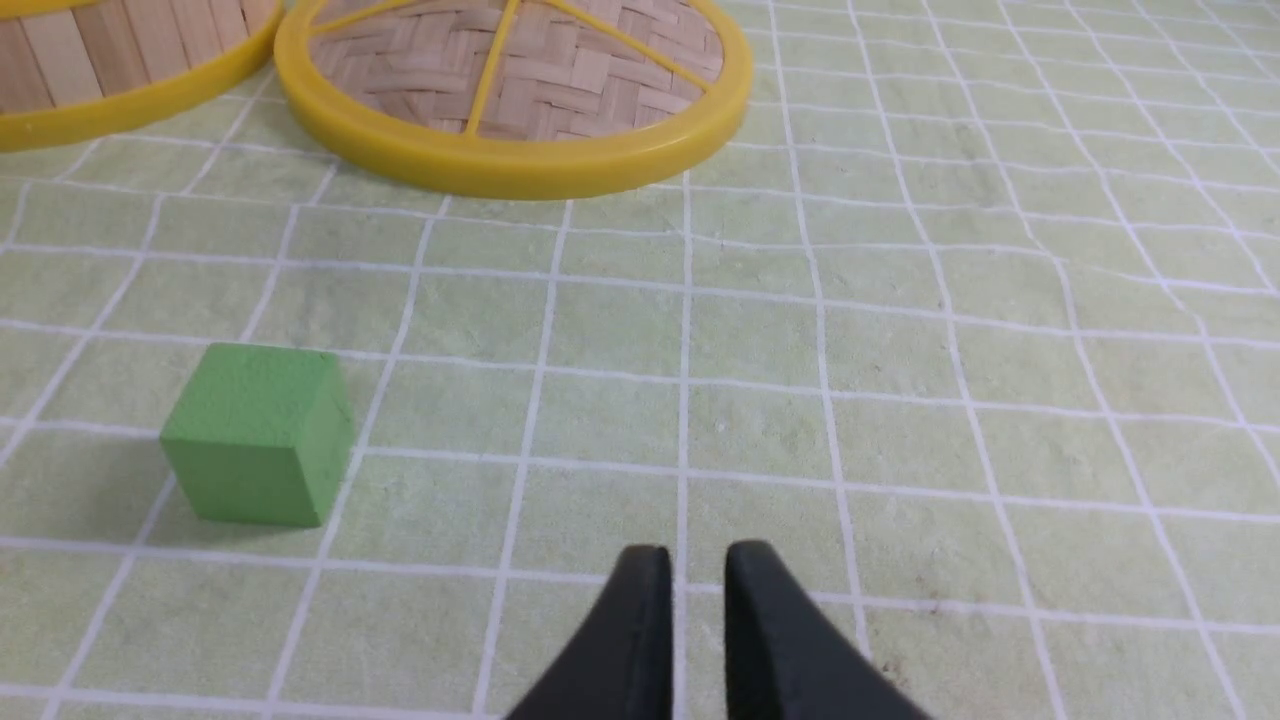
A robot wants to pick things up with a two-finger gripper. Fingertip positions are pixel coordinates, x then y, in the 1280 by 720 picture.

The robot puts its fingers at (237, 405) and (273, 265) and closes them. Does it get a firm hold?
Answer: No

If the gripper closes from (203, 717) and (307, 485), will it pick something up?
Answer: No

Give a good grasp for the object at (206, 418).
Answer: [[143, 433], [422, 417]]

